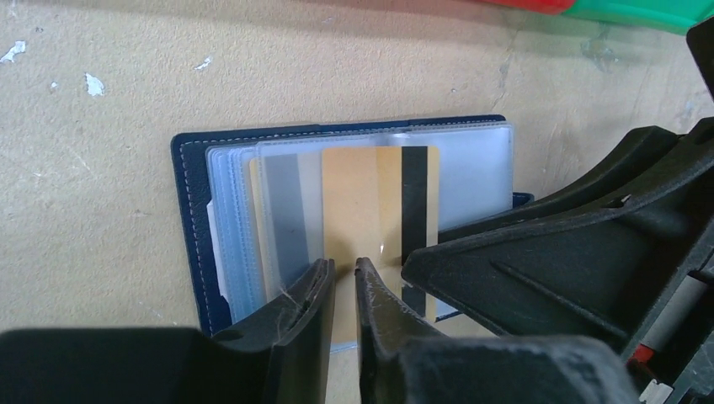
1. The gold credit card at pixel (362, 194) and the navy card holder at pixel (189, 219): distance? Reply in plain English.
Between the gold credit card at pixel (362, 194) and the navy card holder at pixel (189, 219), the distance is 6.8 centimeters.
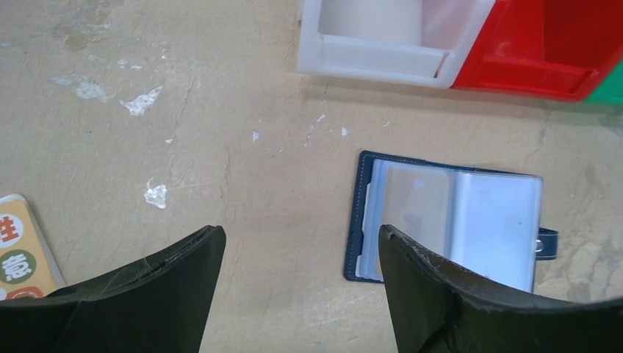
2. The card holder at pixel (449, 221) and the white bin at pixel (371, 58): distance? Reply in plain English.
Between the card holder at pixel (449, 221) and the white bin at pixel (371, 58), the distance is 14.3 centimeters.
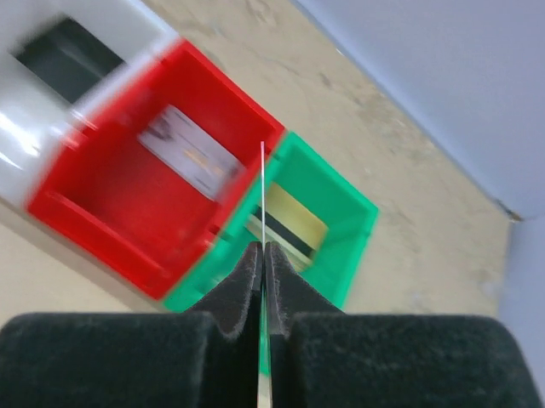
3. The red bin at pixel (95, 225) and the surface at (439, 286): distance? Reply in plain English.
Between the red bin at pixel (95, 225) and the surface at (439, 286), the distance is 42.8 centimeters.
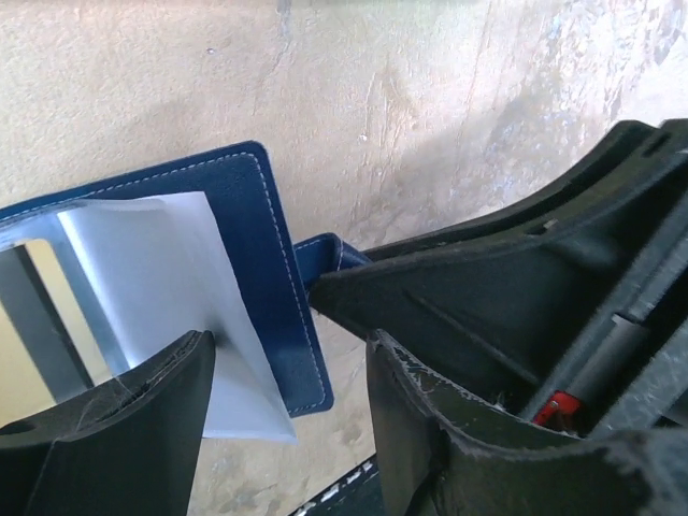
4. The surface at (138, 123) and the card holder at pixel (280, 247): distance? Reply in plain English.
Between the surface at (138, 123) and the card holder at pixel (280, 247), the distance is 6.8 centimeters.
